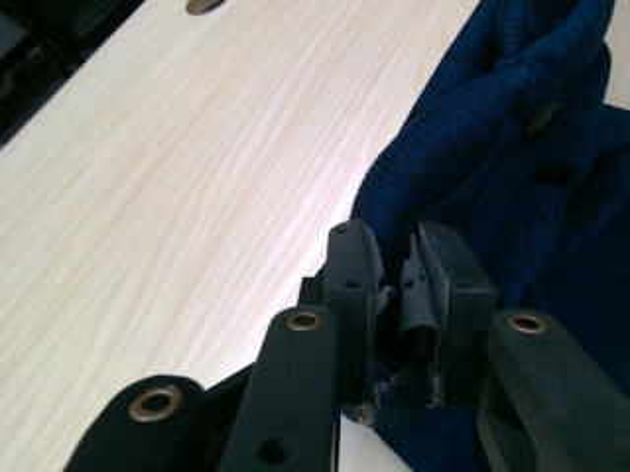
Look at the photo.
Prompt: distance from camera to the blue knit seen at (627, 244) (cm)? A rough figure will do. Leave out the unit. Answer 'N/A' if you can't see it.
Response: 19

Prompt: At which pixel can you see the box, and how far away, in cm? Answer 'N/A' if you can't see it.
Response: N/A

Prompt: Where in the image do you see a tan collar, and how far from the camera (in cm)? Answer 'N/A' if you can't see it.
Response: N/A

